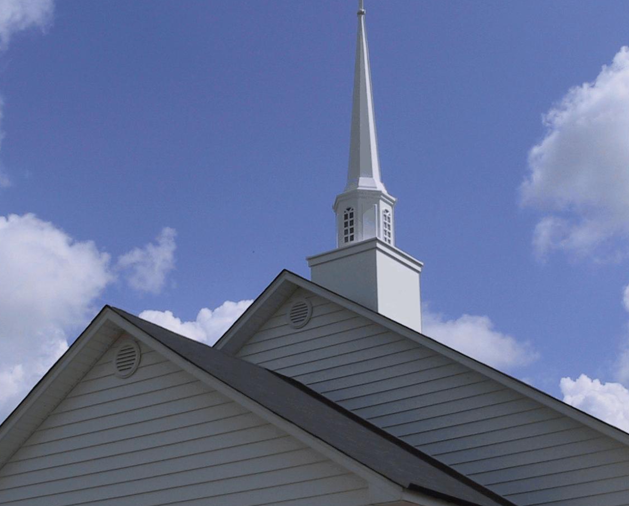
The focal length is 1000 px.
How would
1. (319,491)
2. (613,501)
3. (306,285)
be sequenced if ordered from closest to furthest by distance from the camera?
(319,491) < (613,501) < (306,285)

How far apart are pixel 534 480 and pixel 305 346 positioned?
18.1 ft

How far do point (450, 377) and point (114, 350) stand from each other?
553 cm

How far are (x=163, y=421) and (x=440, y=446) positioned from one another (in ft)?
16.1

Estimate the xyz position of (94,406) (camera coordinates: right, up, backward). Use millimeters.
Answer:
(-3171, -2221, -14369)

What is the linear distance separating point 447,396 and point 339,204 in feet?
19.9

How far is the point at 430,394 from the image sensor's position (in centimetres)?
1668

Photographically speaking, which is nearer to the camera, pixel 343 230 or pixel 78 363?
pixel 78 363

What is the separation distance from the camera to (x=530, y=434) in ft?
50.0

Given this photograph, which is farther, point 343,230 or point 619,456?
point 343,230

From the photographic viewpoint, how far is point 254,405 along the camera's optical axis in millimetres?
12412

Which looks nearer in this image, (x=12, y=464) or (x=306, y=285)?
(x=12, y=464)

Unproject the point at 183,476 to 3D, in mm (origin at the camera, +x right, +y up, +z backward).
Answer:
(-1715, -2935, -13052)

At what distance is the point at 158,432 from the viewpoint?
44.5ft

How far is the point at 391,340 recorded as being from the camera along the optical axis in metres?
17.6

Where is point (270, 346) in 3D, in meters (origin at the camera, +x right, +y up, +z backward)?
(-0.85, -1.82, -19.51)

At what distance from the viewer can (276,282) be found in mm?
19231

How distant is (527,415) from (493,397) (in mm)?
675

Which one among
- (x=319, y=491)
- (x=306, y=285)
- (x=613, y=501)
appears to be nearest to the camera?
(x=319, y=491)

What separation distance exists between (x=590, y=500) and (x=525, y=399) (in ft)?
6.12

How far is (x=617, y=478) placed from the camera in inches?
556

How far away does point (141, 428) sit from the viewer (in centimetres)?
1375

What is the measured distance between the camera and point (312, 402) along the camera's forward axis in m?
15.4
